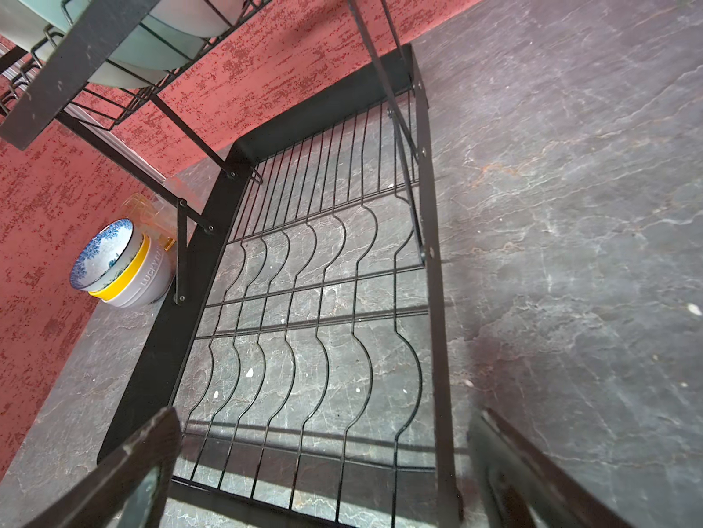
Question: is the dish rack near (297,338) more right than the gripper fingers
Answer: No

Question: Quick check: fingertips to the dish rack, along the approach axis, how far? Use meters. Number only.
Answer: 0.166

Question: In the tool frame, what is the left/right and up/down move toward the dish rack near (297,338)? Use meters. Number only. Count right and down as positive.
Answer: -0.020, 0.111

